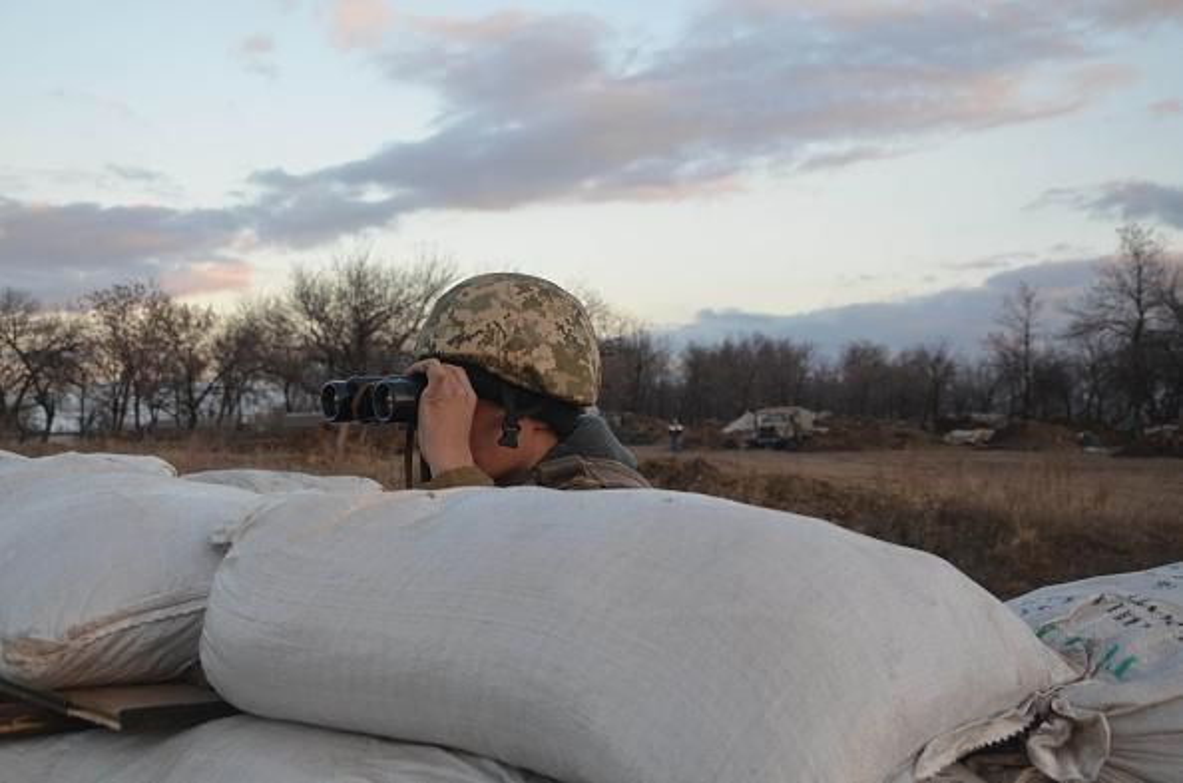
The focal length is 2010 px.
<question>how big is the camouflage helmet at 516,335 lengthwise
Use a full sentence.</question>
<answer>The maximum extent of the camouflage helmet at 516,335 is roughly 0.26 metres.</answer>
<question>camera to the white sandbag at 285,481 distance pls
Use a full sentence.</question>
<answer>Measured from the camera, the white sandbag at 285,481 is 3.97 metres away.</answer>
